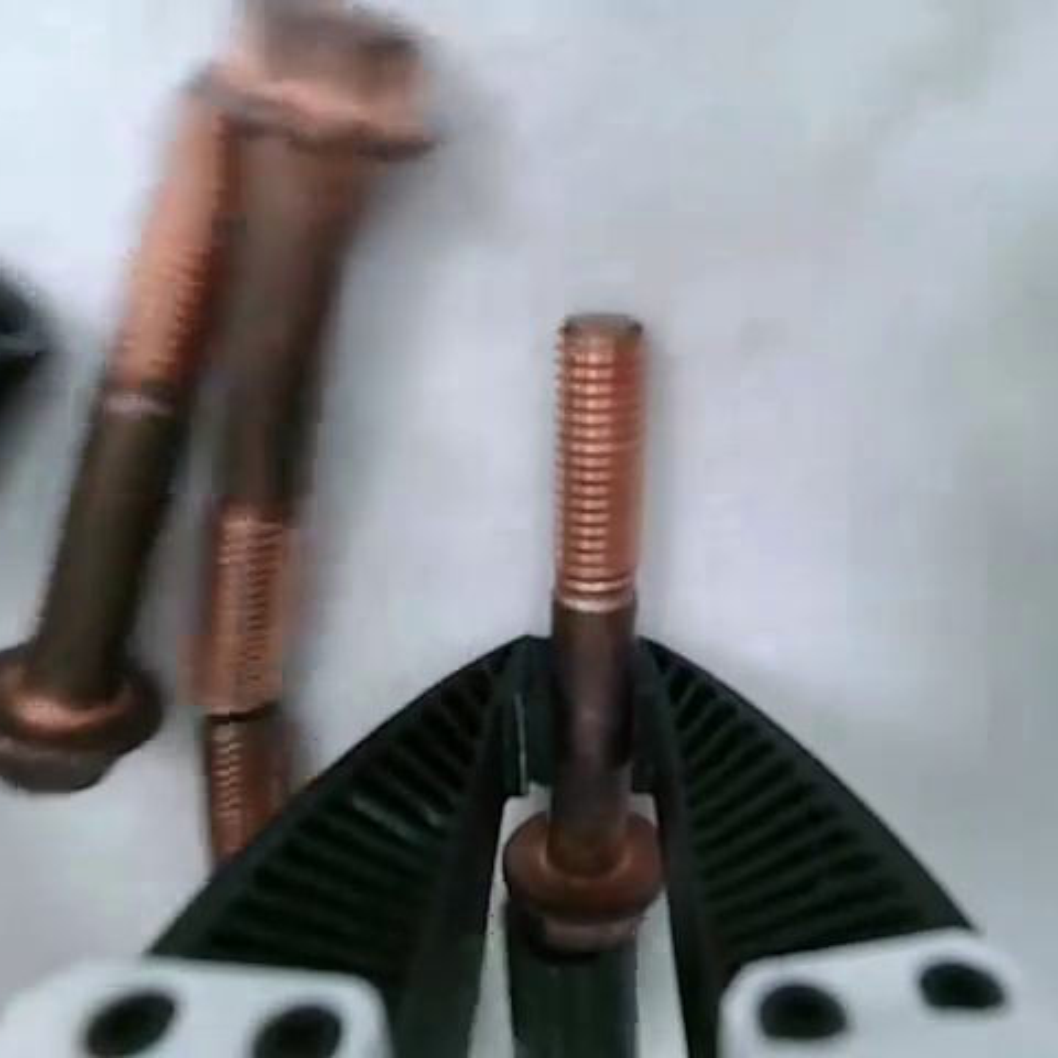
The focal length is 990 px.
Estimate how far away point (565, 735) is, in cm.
12.2
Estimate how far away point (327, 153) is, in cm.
9.3
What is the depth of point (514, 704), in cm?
11.4
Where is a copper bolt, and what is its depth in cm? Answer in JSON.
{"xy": [322, 89], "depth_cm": 8.9}
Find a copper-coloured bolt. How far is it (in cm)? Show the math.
Pixel: (583, 869)
Endpoints: (583, 316), (583, 951)
Size in pixels = 951 - 316 = 635 px
True size: about 7.9 cm
Distance = focal length * true size / size in pixels = 990 * 7.9 / 635 = 12.3 cm
